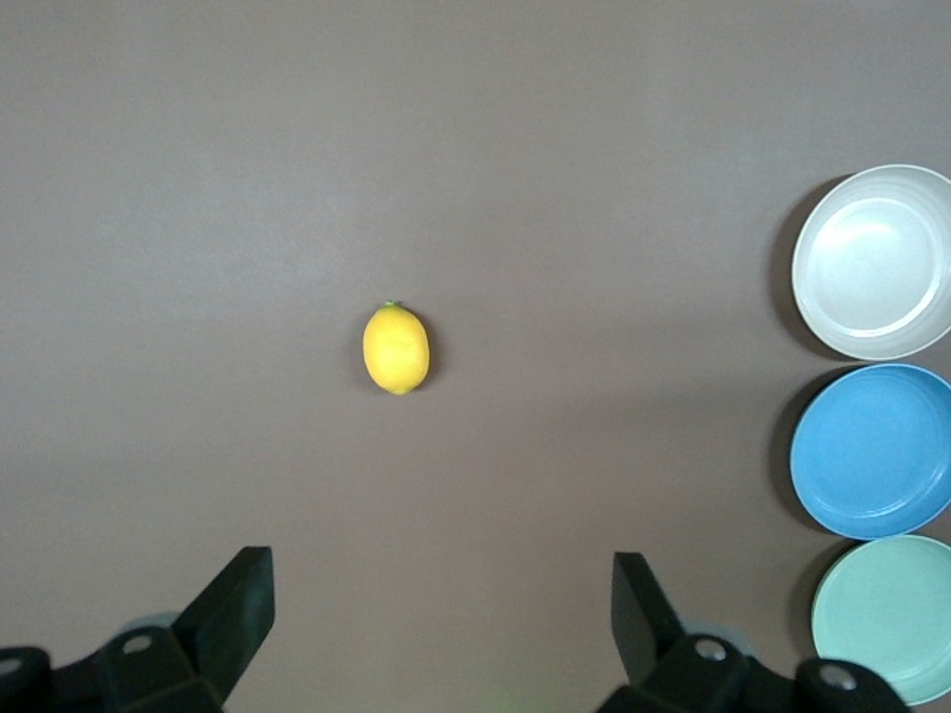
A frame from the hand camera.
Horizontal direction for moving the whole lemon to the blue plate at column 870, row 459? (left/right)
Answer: right
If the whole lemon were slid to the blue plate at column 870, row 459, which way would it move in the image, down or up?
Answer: down
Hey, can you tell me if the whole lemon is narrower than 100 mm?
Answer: yes
